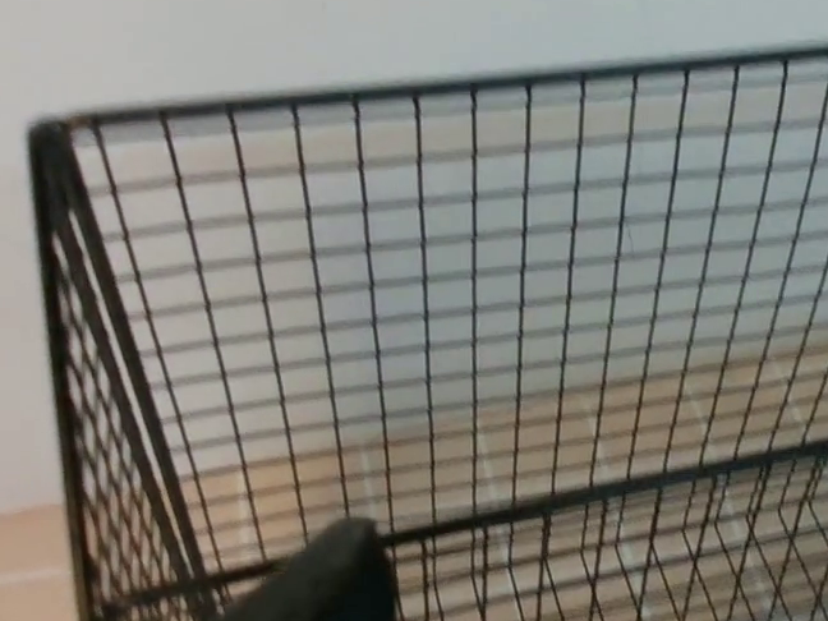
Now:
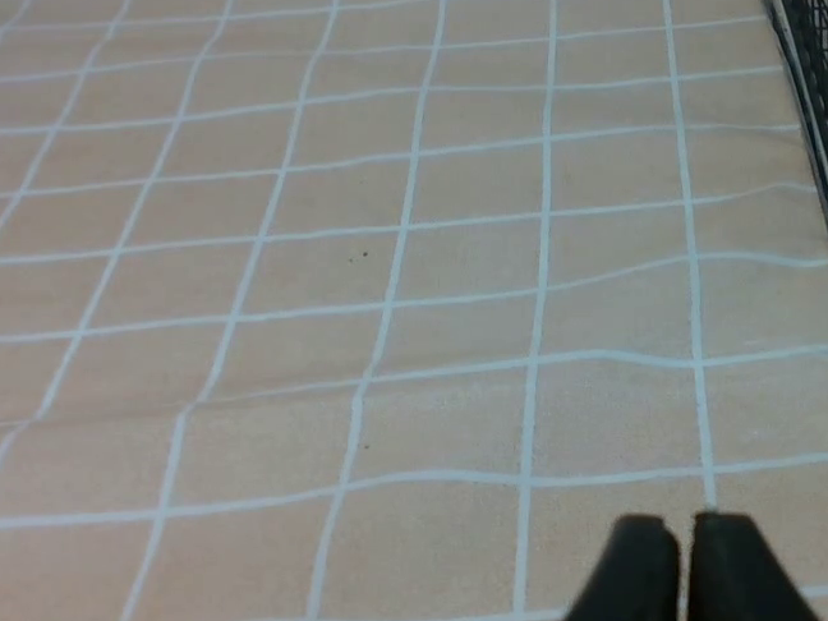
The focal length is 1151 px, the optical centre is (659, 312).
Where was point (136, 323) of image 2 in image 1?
out of view
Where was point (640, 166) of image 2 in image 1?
out of view
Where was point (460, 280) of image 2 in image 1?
out of view
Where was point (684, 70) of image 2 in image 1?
out of view
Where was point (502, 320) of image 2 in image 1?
out of view
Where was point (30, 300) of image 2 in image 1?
out of view
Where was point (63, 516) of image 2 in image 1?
out of view
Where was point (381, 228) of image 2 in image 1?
out of view
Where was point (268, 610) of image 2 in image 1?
out of view
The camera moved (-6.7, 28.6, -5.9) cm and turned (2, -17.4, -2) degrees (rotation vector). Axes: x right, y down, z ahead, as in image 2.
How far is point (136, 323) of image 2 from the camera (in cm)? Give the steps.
Match in image 1: out of view, so can't triangulate
Depth ~ 36.6 cm
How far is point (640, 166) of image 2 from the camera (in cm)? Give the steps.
Match in image 1: out of view, so can't triangulate
Depth ~ 40.9 cm
